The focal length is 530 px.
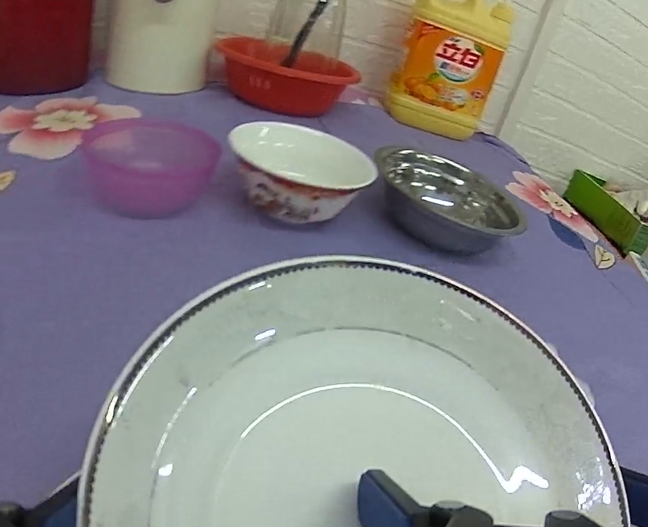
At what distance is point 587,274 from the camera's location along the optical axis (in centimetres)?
51.3

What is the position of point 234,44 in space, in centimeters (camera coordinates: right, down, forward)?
(-10.8, -28.9, 64.8)

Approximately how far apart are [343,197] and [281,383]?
0.231 m

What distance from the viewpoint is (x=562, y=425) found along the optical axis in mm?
171

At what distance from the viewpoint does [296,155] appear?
438 mm

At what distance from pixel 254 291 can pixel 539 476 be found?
11.6 cm

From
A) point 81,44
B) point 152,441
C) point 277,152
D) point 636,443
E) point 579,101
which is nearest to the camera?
point 152,441

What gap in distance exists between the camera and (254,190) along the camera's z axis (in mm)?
375

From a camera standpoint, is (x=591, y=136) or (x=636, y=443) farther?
(x=591, y=136)

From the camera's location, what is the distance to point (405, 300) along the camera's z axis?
0.184 m

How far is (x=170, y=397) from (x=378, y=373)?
2.74 inches

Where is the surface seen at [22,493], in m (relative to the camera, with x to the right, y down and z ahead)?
(-0.118, 0.088, 0.171)

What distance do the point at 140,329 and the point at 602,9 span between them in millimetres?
953

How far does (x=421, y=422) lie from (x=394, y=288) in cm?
4.6

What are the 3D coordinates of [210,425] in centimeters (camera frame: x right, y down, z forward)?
(-3.2, 4.5, 14.3)

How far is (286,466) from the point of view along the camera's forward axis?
0.147 meters

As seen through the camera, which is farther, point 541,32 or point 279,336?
point 541,32

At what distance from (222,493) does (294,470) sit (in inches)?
0.91

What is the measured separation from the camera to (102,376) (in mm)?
233

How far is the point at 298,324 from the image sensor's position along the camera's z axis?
169mm

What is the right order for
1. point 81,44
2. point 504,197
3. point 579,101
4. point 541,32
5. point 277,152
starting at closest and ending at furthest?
point 277,152
point 504,197
point 81,44
point 541,32
point 579,101

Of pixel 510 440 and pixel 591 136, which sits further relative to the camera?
pixel 591 136

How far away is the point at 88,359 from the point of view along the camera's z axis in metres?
0.238
